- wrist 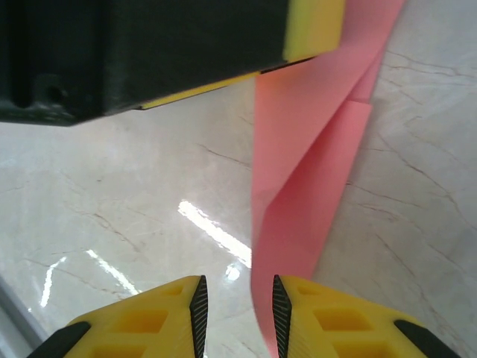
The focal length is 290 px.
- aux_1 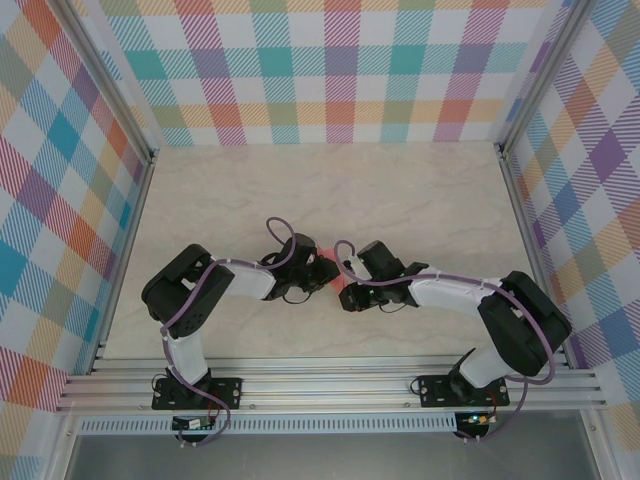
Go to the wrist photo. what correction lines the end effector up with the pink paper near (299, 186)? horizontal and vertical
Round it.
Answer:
Right by 2 cm / up by 2 cm
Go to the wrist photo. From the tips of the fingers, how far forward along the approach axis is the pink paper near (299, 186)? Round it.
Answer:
About 3 cm
